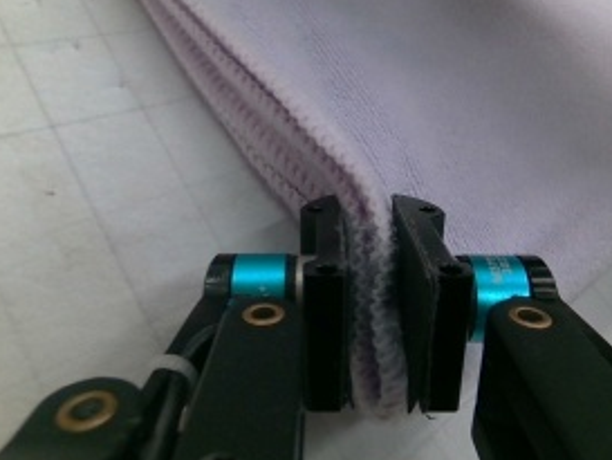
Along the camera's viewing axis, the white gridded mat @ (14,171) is 10 cm out.
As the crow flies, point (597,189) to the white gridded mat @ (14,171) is 17 cm.
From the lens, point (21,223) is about 9 cm away.
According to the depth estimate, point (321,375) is 8 cm from the camera.
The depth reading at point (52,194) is 10 cm.
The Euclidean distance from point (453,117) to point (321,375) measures 10 cm.
